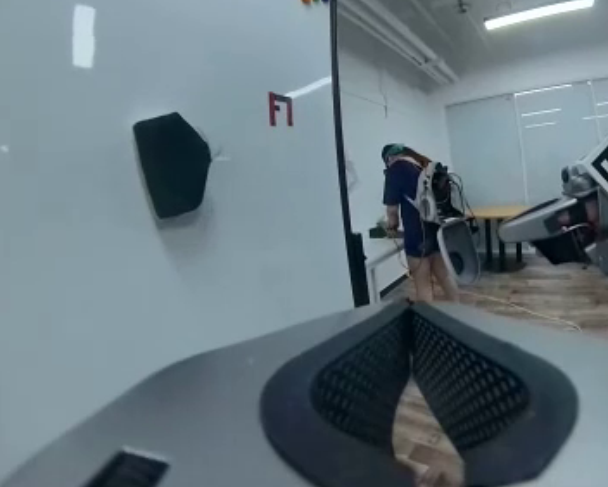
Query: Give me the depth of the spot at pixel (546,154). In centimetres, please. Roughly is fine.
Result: The depth is 236 cm.
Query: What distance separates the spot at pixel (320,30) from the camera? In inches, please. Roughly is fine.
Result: 17 in or so.
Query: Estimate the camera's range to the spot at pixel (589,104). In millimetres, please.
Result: I'd say 1691 mm.
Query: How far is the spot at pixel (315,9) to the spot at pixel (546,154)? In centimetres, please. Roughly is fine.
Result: Roughly 383 cm in a straight line.
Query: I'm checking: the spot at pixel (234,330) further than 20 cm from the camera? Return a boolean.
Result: true
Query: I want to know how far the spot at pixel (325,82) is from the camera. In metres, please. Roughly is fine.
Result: The camera is 0.47 m from the spot at pixel (325,82).
